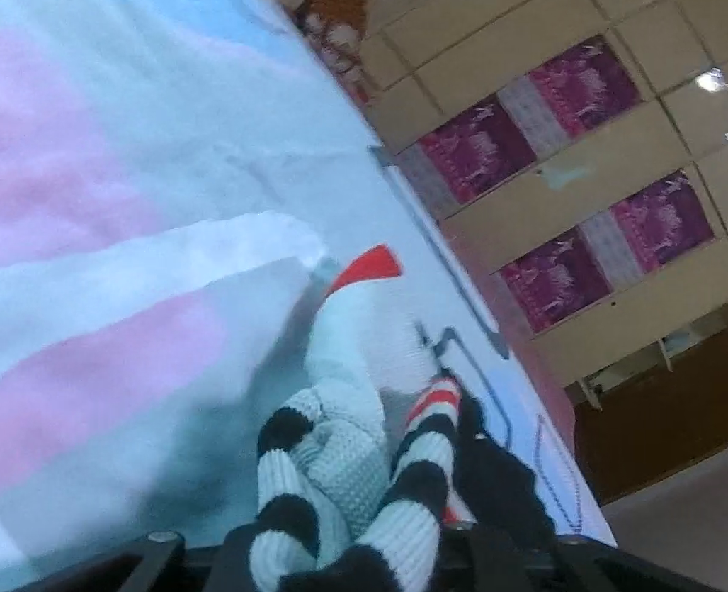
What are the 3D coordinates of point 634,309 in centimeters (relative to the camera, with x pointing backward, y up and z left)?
(-247.2, -2.8, -138.7)

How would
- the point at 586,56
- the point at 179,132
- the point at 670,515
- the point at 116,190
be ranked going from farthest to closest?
the point at 670,515 > the point at 586,56 > the point at 179,132 > the point at 116,190

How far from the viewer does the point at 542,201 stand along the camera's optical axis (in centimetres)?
245.8

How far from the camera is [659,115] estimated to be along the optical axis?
7.111 ft

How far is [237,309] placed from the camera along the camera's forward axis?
187 mm

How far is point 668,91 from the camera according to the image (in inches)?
83.41

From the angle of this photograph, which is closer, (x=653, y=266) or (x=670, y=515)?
(x=653, y=266)

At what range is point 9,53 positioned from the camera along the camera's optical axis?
137mm

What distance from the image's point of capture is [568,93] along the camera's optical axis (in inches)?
89.55

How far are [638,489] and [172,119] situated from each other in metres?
3.757

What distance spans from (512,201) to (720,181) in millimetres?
1098

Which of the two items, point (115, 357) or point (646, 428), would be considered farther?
point (646, 428)

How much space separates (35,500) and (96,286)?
0.213ft

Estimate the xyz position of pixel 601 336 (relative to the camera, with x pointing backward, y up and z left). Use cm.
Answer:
(-255.8, -17.9, -123.9)

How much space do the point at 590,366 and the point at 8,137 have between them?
2844mm

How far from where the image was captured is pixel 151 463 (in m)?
0.118

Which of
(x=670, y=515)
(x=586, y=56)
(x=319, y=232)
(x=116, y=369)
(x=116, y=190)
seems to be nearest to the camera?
(x=116, y=369)

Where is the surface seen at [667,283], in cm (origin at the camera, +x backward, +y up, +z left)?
(-238.2, 11.4, -154.0)

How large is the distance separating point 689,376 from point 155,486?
11.229ft

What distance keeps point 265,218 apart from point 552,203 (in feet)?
8.020

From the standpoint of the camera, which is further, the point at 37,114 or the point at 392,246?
the point at 392,246

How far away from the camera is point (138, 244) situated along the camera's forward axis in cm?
15.7

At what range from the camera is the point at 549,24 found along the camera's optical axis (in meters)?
2.193
